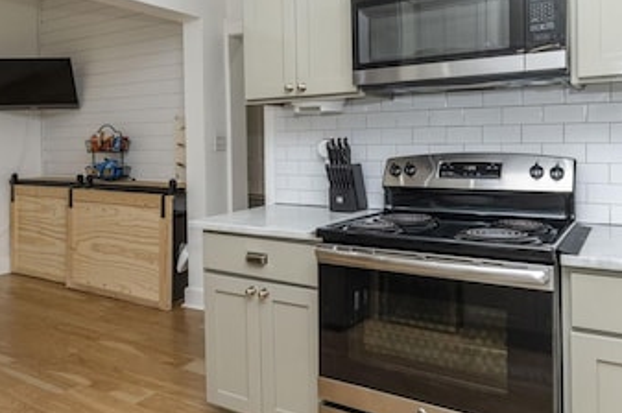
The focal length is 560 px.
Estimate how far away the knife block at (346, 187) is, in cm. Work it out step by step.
Edge pixels: (346, 163), (346, 212)
Actual span ≈ 22.7 cm
Span in the image = 212 - 163 = 49 px
Depth = focal length · actual span / span in the image = 560 · 22.7 / 49 = 259.4 cm
